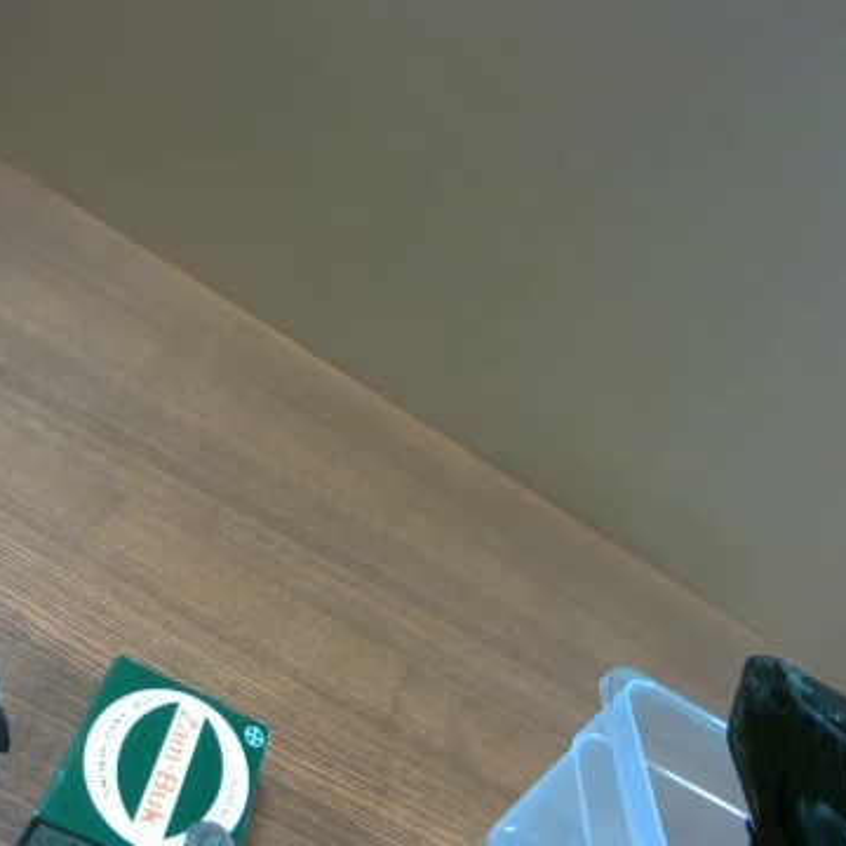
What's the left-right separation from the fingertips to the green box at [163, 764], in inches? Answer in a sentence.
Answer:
Relative to the jaws, the side-to-side position of the green box at [163, 764] is 2.5 inches to the left.
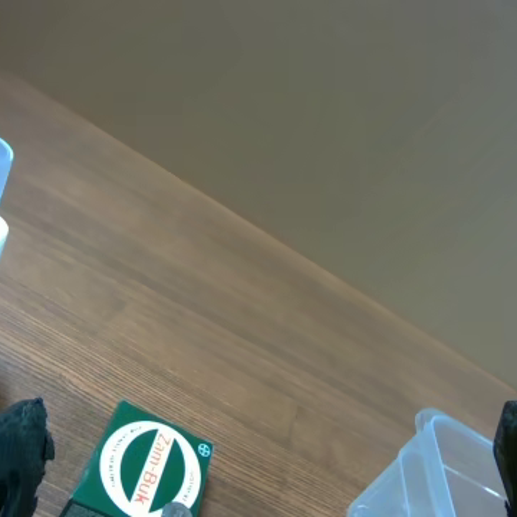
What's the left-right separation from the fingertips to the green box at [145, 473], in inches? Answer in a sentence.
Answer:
Relative to the jaws, the side-to-side position of the green box at [145, 473] is 2.6 inches to the left.
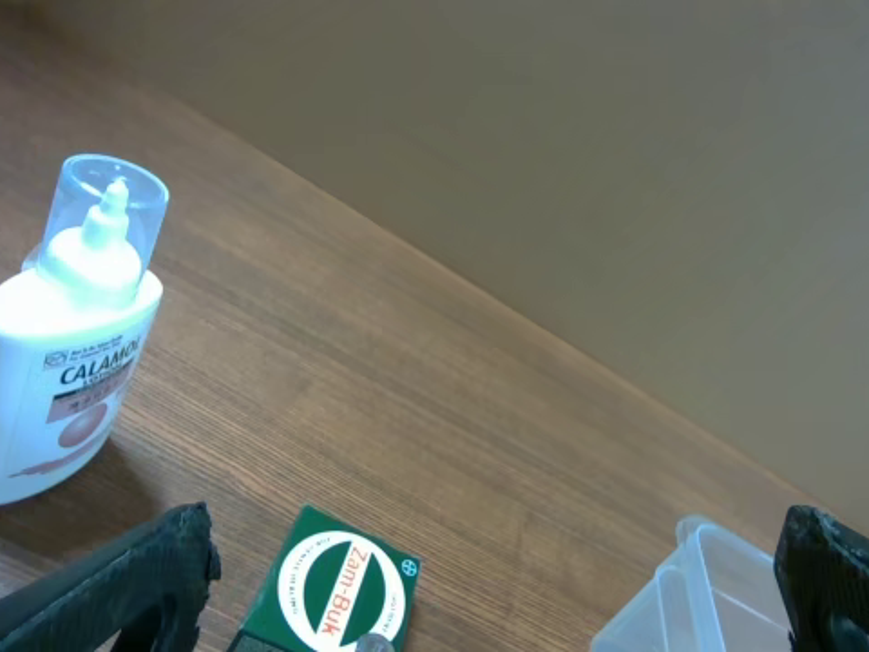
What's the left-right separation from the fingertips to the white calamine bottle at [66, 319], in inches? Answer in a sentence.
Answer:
Relative to the jaws, the side-to-side position of the white calamine bottle at [66, 319] is 5.4 inches to the left.
